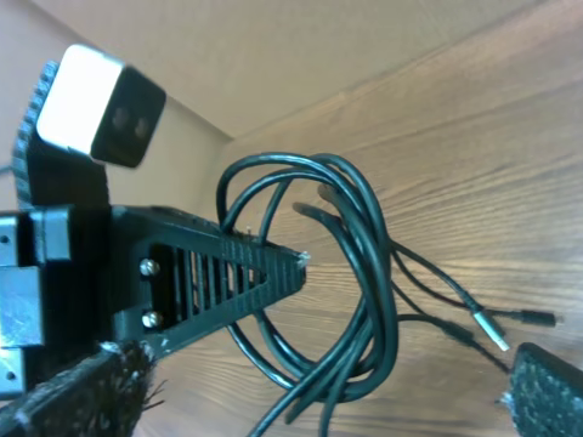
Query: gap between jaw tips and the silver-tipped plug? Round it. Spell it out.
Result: thirty-five centimetres
